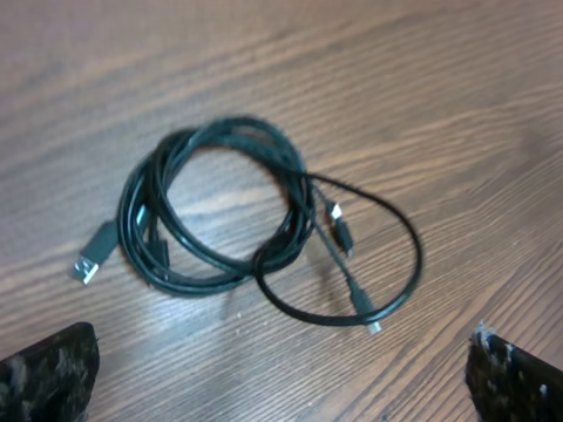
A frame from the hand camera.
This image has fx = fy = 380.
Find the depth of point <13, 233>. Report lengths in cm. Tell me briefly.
The range from the camera to point <13, 233> is 22.5 cm.
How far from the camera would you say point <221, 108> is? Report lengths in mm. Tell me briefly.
From the lens, point <221, 108> is about 291 mm away.
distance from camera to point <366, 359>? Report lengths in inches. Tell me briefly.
Along the camera's viewing axis, point <366, 359> is 11.4 in out.
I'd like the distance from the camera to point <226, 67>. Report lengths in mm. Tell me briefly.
The estimated depth of point <226, 67> from the camera is 301 mm.
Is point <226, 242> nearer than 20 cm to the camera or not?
No
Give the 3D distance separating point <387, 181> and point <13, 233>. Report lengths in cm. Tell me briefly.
The estimated distance from point <13, 233> to point <387, 181> is 27.7 cm.
